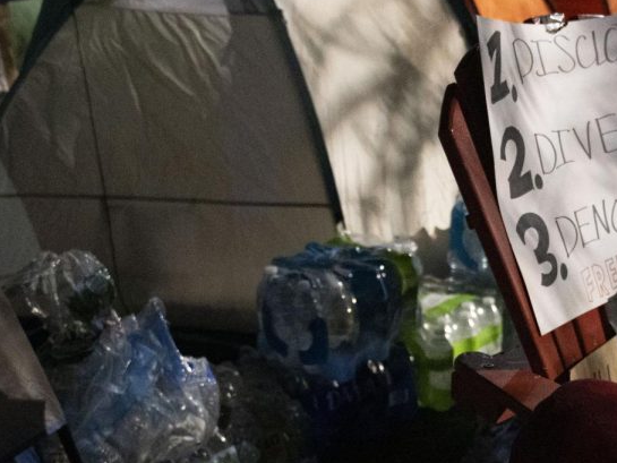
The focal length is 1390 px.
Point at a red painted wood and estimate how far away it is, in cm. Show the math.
Position in the image: (488, 211)
Edge pixels: (459, 65), (546, 374)
Size in the image = √((546 - 459)² + (374 - 65)²) = 321 px
Physical size ≈ 58.7 cm
Depth = focal length · physical size / size in the image = 1390 · 58.7 / 321 = 254.2 cm
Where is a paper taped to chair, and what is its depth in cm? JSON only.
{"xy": [614, 155], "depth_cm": 271.5}
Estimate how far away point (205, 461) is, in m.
3.504
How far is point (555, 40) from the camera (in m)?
2.655
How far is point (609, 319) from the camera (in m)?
2.740
